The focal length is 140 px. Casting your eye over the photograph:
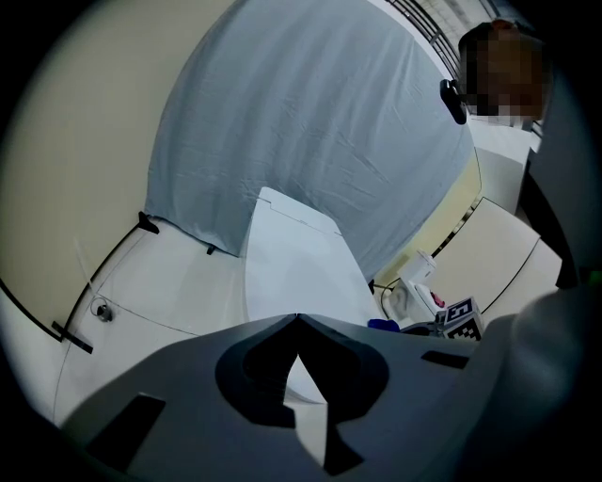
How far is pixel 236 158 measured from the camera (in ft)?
1.900

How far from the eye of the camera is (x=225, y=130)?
19.98 inches

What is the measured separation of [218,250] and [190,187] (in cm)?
39.7

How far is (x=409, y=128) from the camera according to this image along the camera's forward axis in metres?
0.565

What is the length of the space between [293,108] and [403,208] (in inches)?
35.40

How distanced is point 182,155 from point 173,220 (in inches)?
15.22

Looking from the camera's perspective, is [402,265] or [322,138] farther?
[402,265]

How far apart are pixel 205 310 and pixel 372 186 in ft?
3.483

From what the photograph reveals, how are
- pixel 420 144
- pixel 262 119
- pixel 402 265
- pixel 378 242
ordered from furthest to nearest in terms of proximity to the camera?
pixel 402 265, pixel 378 242, pixel 420 144, pixel 262 119

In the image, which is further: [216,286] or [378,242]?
[378,242]

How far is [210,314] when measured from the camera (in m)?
0.534

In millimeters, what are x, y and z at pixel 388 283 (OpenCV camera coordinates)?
(999, 527, 1458)

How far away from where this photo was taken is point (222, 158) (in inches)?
22.43

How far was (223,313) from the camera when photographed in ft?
1.887

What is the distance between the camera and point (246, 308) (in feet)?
0.613

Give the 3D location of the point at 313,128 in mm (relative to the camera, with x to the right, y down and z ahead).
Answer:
(55, -500, 550)

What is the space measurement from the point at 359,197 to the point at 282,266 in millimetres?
656

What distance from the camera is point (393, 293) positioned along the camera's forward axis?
4.004ft

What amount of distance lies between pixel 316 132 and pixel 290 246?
0.552 m

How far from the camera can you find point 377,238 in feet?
3.149

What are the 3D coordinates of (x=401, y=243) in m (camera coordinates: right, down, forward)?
(0.843, 0.042, 1.061)

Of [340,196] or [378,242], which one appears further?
[378,242]

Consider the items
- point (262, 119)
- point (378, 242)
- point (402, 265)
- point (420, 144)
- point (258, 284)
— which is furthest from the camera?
point (402, 265)
